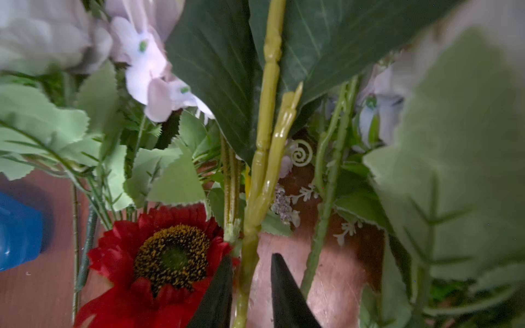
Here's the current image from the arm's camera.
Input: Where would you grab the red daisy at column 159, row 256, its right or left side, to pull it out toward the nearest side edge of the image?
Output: left
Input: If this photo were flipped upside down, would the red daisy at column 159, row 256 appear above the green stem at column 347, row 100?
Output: yes
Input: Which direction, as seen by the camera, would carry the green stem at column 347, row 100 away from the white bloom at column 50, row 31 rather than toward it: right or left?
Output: right
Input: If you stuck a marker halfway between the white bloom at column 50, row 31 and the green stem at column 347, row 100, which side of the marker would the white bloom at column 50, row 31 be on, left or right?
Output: left
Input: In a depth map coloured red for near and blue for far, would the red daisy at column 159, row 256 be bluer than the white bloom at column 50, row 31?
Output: yes
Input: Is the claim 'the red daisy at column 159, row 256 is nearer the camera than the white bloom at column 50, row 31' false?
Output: yes
